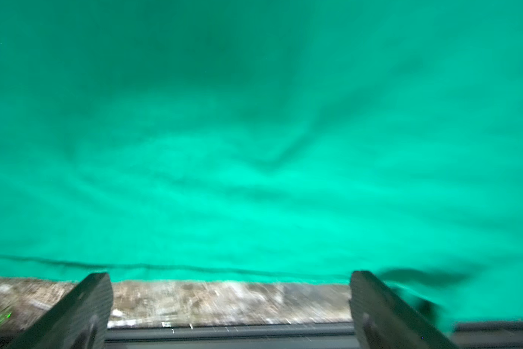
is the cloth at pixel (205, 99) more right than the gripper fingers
nope
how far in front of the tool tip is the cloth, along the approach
Along where the gripper points, the separation between its tips and the cloth is 5.1 cm.
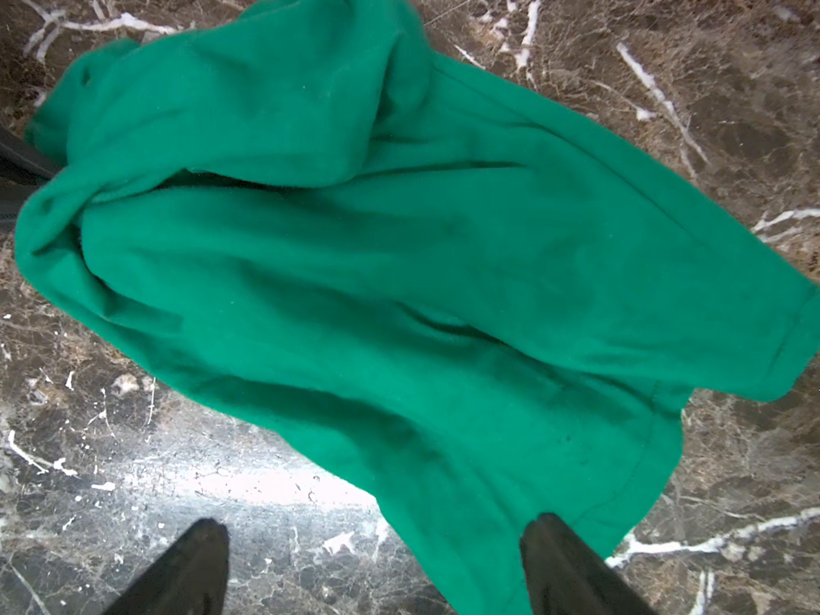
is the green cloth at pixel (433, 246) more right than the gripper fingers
yep
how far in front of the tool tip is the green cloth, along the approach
Along where the gripper points, the separation between its tips and the green cloth is 15.4 cm.
